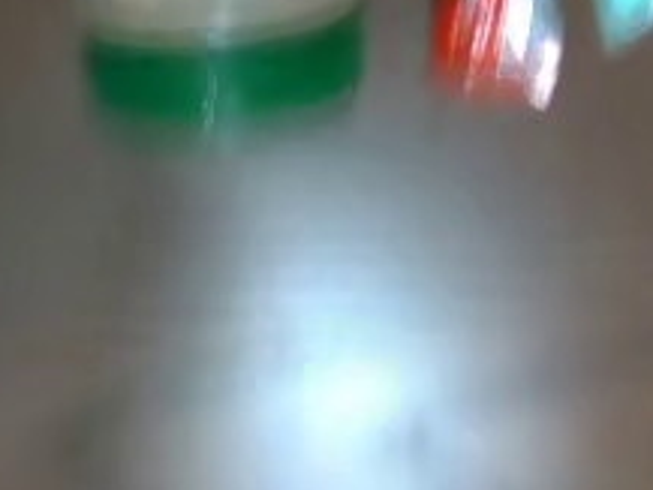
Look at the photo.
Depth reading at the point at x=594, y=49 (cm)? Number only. 26.6
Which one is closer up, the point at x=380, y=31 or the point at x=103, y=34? point at x=103, y=34
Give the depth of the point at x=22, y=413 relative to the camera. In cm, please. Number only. 30.4
